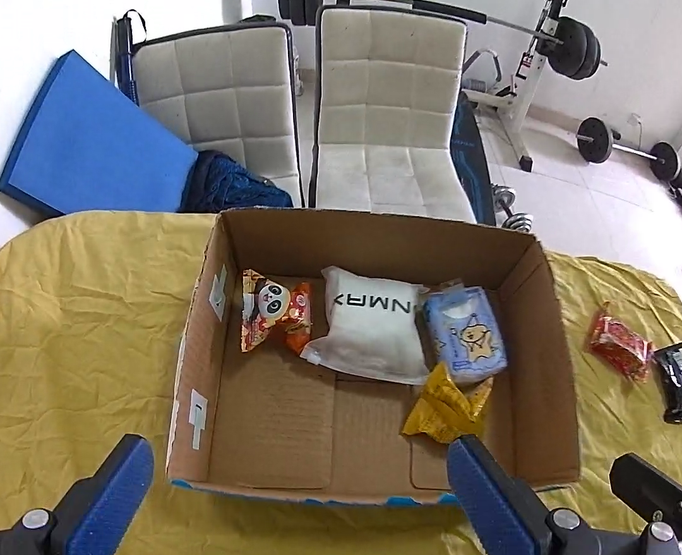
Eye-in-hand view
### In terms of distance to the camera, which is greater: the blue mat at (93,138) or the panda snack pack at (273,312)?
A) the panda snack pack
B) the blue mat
B

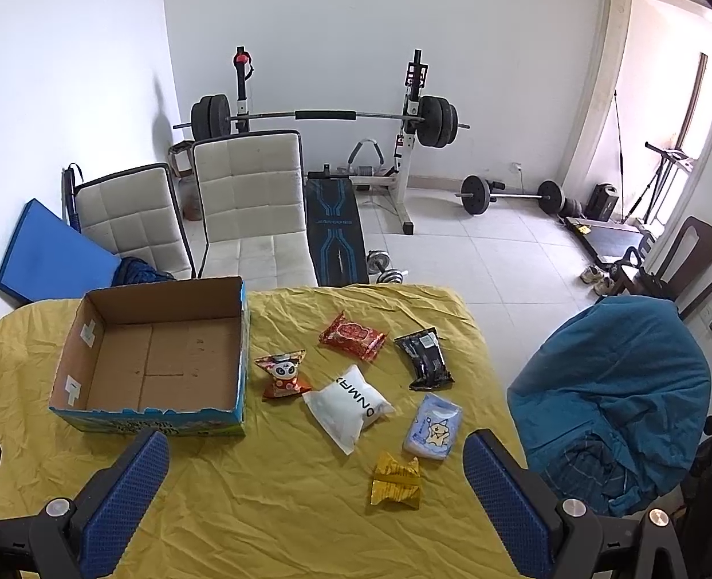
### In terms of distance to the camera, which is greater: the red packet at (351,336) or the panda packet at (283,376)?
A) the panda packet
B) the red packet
B

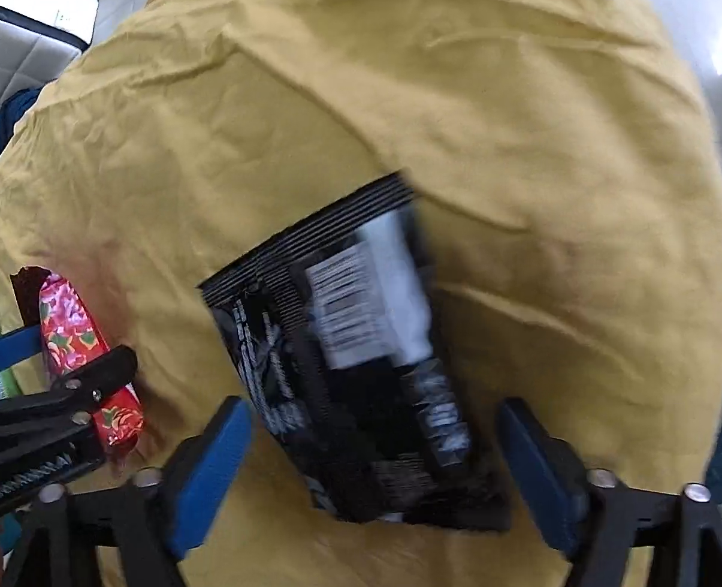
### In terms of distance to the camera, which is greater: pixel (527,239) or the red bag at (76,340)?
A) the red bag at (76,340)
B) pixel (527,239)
A

